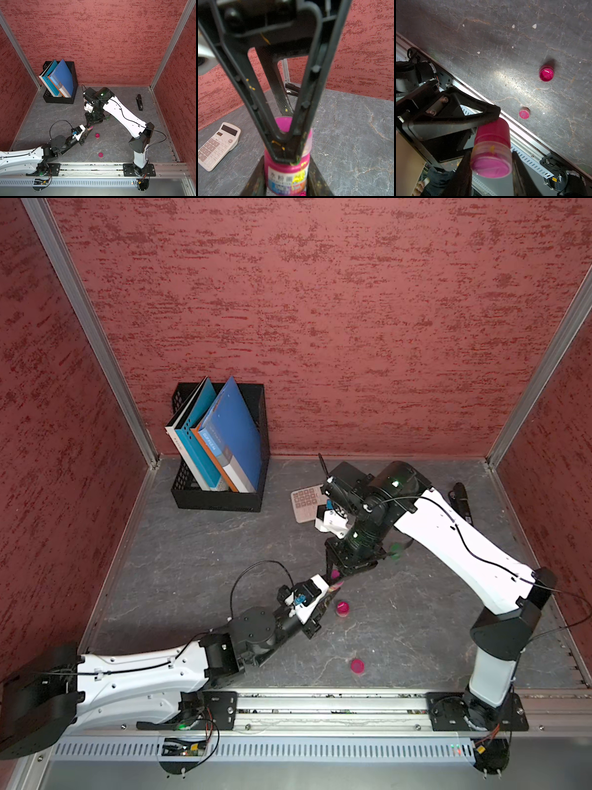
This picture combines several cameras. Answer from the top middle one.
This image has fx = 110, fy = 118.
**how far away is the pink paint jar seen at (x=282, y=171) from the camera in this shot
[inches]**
2.5

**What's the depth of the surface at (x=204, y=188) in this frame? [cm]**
27.9

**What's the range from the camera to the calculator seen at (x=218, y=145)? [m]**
0.368

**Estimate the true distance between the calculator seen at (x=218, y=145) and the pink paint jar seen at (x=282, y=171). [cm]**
42.4

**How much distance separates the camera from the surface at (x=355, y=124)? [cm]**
42.6

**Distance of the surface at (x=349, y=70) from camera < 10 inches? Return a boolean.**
False

